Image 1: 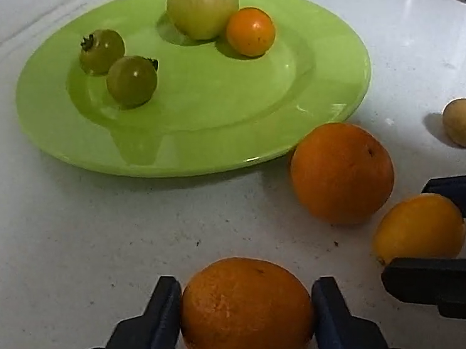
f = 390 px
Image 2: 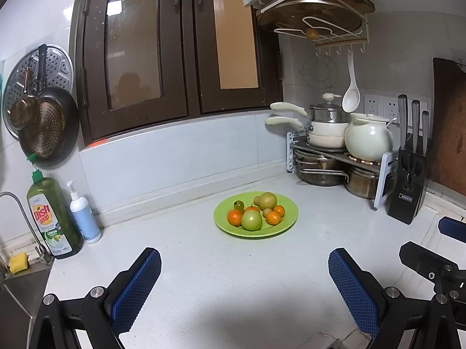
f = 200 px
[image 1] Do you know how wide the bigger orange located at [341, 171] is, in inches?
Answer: 1.6 inches
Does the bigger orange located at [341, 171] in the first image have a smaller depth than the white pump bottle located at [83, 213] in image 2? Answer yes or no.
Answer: yes
